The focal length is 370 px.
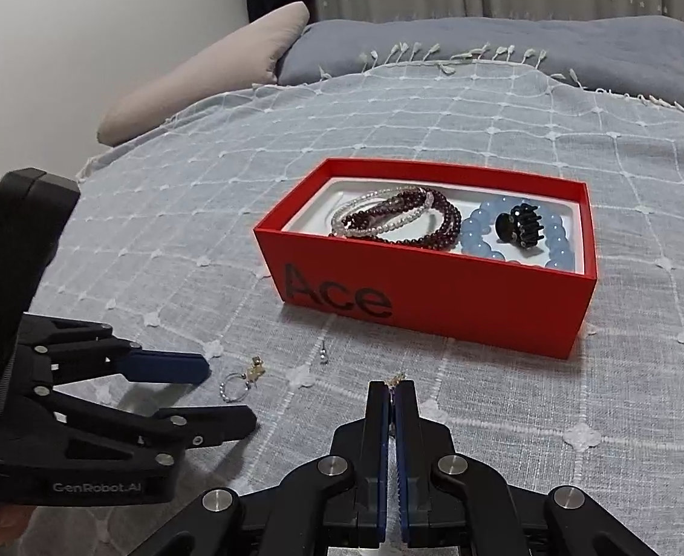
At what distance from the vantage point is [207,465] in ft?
0.55

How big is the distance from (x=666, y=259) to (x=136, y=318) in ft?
1.32

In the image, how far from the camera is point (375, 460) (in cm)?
8.0

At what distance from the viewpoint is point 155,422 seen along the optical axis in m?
0.13

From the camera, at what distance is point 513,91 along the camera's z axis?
51.4 cm

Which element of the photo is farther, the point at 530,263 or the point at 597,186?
the point at 597,186

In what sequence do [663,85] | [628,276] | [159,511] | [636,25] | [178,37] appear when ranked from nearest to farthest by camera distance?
1. [159,511]
2. [628,276]
3. [663,85]
4. [636,25]
5. [178,37]

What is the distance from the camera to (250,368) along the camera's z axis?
0.21m

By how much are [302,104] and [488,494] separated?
68.4 centimetres

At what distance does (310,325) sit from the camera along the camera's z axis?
8.80 inches

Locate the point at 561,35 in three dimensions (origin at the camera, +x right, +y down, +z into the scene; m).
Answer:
(0.571, -0.689, 0.737)

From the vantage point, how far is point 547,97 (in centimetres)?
46.5

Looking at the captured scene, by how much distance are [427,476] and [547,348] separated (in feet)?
0.41

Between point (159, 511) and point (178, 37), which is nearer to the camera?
point (159, 511)

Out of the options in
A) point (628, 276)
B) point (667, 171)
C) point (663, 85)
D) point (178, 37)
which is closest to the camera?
point (628, 276)

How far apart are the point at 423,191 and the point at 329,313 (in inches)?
3.73

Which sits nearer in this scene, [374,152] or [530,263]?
[530,263]

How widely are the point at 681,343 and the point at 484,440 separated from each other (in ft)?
0.43

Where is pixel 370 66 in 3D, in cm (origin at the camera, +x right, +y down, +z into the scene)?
(4.5, -44.0, 68.5)

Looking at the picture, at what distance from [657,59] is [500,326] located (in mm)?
948

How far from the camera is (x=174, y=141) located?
66.2cm

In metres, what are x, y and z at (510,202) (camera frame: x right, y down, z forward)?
(0.099, -0.046, 0.202)

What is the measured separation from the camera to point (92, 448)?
0.10m
